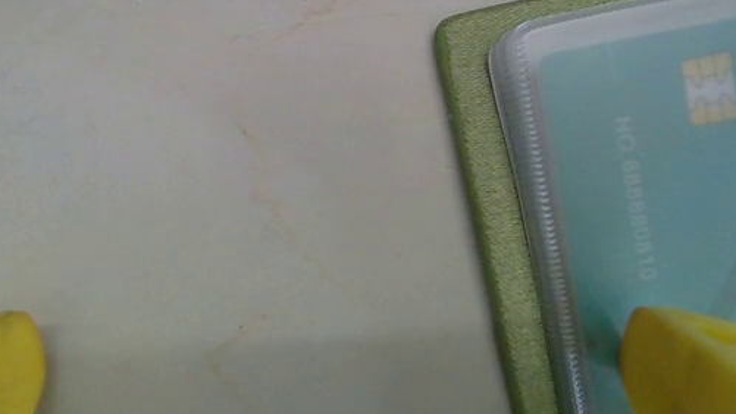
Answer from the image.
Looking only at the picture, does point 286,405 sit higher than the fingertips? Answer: No.
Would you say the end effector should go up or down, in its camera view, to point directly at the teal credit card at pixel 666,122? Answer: The gripper should go up.
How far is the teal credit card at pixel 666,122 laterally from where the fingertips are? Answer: 55 mm to the right.
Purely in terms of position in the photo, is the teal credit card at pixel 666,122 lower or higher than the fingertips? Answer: In the photo, the teal credit card at pixel 666,122 appears higher than the fingertips.
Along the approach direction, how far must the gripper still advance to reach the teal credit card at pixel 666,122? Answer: Approximately 16 mm.
